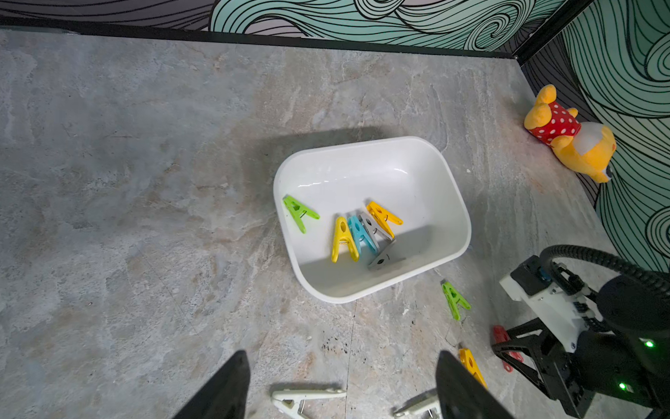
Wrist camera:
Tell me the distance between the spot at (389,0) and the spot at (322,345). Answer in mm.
Roughly 540 mm in a straight line.

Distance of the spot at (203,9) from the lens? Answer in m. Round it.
It's about 0.38 m away.

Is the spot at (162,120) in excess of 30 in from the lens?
no

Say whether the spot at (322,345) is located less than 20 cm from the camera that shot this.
no

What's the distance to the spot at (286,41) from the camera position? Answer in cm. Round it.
That's 46 cm.

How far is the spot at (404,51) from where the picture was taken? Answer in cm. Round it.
Looks like 54 cm.

